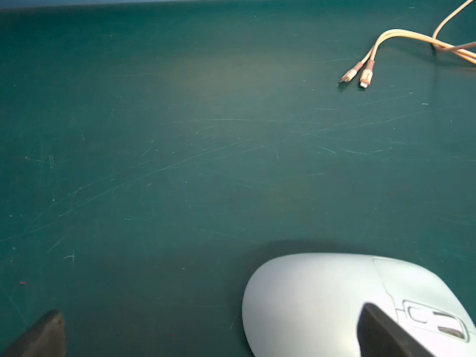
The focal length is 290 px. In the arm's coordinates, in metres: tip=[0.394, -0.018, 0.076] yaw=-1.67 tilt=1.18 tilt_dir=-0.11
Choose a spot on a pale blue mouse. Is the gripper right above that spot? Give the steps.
Pale blue mouse: pixel (339, 311)
Going straight down, the gripper lands at: (205, 350)
Error right in the picture ≈ 0.059 m
Error up in the picture ≈ 0.010 m
Picture right, in the arm's axes = (cos(yaw), sin(yaw)) = (cos(-1.67), sin(-1.67)) = (-0.099, -0.995)
Picture up, in the arm's axes = (-sin(yaw), cos(yaw)) = (0.995, -0.099)
Move = error right × picture right + error up × picture up = 0.059 × (-0.099, -0.995) + 0.010 × (0.995, -0.099) = (0.004, -0.060) m
New position = tip + move = (0.394, -0.018) + (0.004, -0.060) = (0.398, -0.078) m
Distance to move = √(0.004² + (-0.060)²) = 0.060 m
Lined up (within 0.02 m)? 0.060 ≥ 0.02, so no
